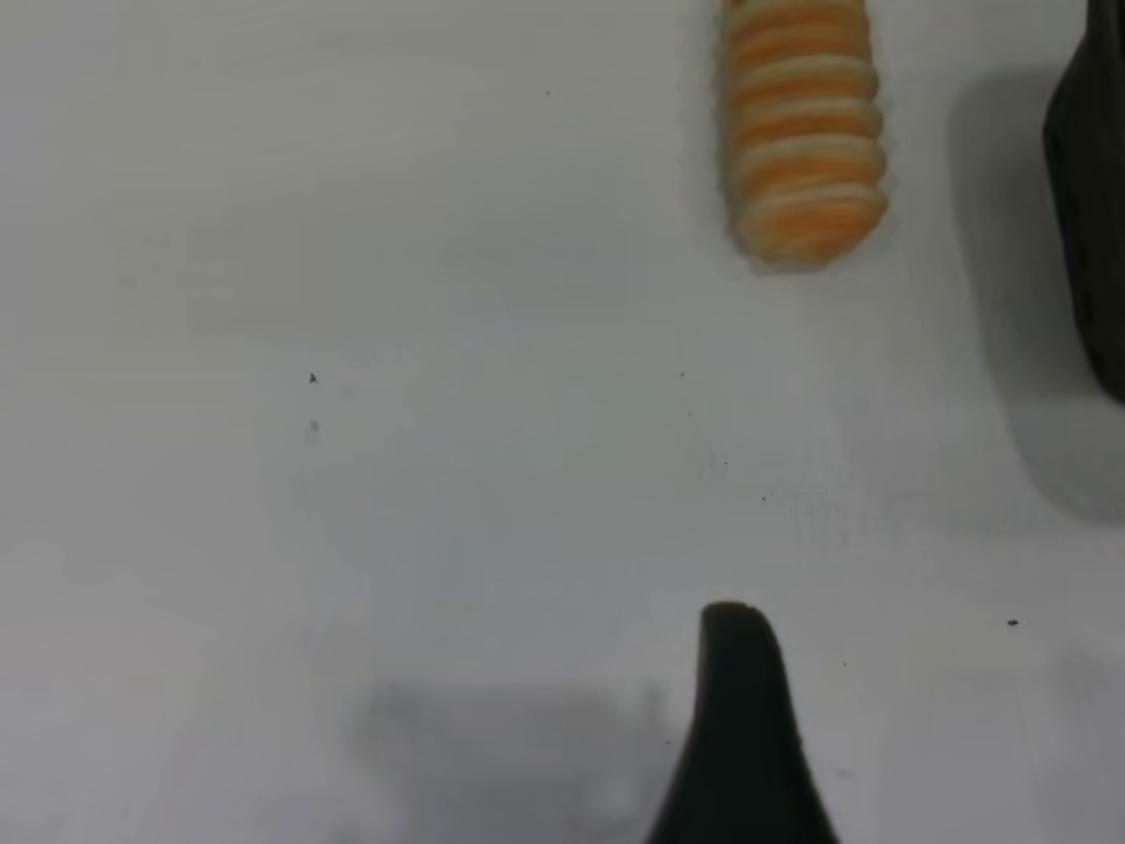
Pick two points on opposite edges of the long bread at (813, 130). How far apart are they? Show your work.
True span ≈ 6.4 cm
Endpoints: (723, 135), (883, 127)
Apparent span = sqrt((883 - 723)^2 + (135 - 127)^2) = 160 px
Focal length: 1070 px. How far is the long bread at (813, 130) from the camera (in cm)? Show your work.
Depth = focal length * true span / apparent span = 1070 * 6.4 / 160 = 42.8 cm
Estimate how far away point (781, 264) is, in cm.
46.3
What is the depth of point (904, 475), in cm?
44.1
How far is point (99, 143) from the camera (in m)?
0.471
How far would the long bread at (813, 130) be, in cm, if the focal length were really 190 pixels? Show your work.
Depth = focal length * true span / apparent span = 190 * 6.4 / 160 = 7.6 cm
